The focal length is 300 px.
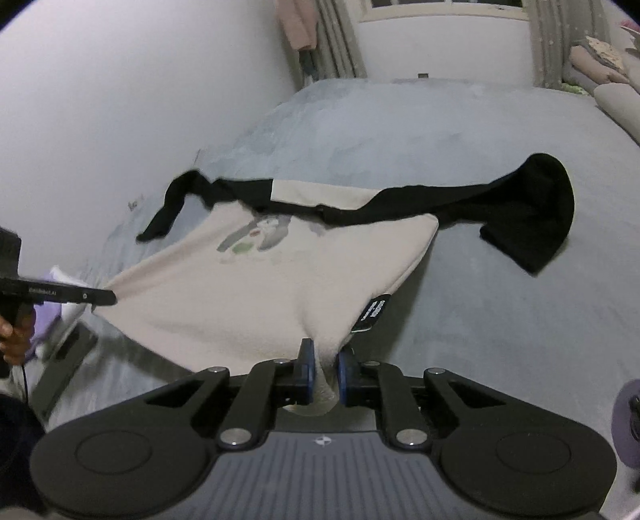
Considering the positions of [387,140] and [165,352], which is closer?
[165,352]

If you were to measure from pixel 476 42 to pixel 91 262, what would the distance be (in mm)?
2718

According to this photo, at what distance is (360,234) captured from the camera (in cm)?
34.7

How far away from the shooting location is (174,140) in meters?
1.417

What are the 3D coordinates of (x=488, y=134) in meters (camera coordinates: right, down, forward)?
(0.384, -0.295, 0.569)

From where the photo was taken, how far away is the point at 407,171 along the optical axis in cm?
49.2

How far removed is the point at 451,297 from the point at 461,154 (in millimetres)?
368

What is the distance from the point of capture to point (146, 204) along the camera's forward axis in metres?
0.681

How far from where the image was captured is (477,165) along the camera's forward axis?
0.465 meters

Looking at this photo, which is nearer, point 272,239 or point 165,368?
point 165,368

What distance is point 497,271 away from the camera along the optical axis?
0.919ft

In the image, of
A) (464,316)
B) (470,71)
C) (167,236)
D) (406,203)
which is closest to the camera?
(464,316)

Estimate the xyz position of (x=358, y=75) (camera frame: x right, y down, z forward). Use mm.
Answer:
(316, -1568, 2183)

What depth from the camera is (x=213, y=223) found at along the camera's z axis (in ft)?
1.594

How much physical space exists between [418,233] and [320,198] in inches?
6.85

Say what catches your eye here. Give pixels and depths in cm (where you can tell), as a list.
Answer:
- white wall (120, 120): 109.5 cm
- black label (373, 313)

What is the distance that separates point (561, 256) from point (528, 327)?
122 mm

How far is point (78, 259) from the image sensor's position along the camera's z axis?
1.004 m
